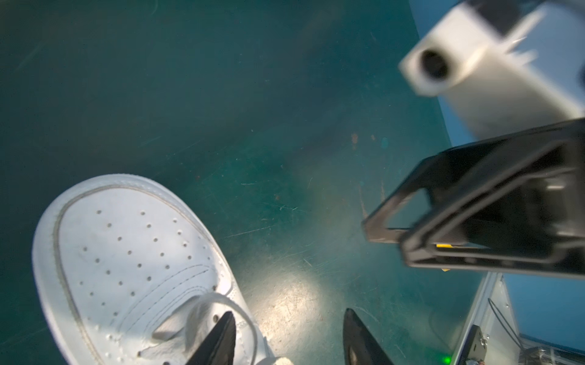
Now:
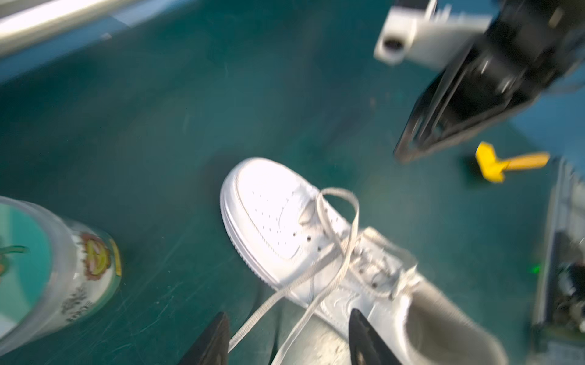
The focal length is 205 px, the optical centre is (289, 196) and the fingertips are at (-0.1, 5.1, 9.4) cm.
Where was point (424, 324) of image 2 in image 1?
out of view
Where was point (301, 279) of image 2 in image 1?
out of view
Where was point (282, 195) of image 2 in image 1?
[146, 266]
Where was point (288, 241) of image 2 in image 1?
[126, 359]
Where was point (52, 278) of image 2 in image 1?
out of view
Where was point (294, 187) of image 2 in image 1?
[176, 255]
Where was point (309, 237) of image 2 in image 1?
[166, 362]
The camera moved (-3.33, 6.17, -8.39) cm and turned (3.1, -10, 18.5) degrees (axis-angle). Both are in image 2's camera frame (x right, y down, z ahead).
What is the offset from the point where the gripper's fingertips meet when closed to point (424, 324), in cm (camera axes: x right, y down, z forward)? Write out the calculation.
Match in image 1: out of view, so can't triangulate
Estimated depth ≈ 21.8 cm
Right of the camera ≈ 14.5 cm
Down from the camera ≈ 12.7 cm
From the fingertips = (right, down, depth) - fingertips = (14.5, 12.7, 21.8) - (-0.1, 5.1, 9.4) = (14.6, 7.6, 12.4) cm
Between the fingers? no
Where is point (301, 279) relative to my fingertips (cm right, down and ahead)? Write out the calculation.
Match in image 1: out of view, so can't triangulate
Estimated depth ≈ 19.1 cm
Right of the camera ≈ 1.1 cm
Down from the camera ≈ 7.2 cm
From the fingertips = (right, down, depth) - fingertips = (1.1, 7.2, 19.1) - (-0.1, 5.1, 9.4) = (1.2, 2.1, 9.7) cm
Between the fingers? no
